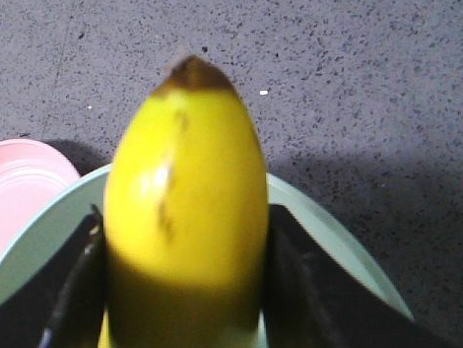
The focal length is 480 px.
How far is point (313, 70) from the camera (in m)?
0.289
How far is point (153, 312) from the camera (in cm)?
9.3
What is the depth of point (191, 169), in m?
0.089
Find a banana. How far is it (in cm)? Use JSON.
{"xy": [186, 207], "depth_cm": 8.8}
